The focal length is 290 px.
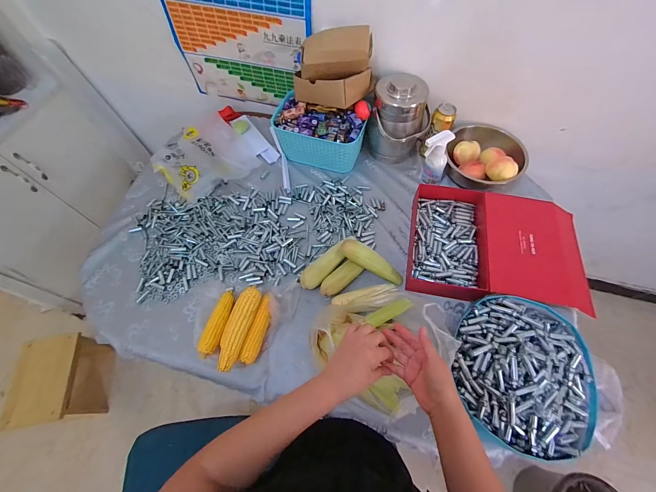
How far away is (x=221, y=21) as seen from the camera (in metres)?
0.855

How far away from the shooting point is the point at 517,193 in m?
0.917

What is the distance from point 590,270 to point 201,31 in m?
1.952

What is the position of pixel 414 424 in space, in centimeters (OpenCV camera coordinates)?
(18.8, 38.7, 62.5)

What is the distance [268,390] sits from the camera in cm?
65.1

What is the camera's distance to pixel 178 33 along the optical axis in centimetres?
91.7

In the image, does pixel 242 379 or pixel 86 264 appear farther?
pixel 86 264

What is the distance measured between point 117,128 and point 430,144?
1501mm

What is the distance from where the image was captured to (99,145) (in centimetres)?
138.4

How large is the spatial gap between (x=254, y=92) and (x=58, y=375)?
127.7 centimetres

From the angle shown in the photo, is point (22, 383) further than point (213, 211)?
Yes

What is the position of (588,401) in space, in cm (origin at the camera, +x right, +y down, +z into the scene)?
(50.8, 30.4, 56.1)

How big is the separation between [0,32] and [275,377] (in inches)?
59.78

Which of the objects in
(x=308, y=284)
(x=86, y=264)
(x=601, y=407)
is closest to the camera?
(x=308, y=284)

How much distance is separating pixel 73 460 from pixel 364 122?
1.716 meters

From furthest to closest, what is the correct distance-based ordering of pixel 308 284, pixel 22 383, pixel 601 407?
pixel 601 407
pixel 22 383
pixel 308 284

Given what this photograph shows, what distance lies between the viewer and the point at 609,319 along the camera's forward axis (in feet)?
4.905

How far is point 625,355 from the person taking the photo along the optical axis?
4.720 ft

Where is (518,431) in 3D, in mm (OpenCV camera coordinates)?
(363, 352, 547)

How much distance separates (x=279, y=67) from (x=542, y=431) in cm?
113.5

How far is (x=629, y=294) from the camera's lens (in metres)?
1.484

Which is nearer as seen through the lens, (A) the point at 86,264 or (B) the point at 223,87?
(A) the point at 86,264

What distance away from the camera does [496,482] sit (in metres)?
0.352
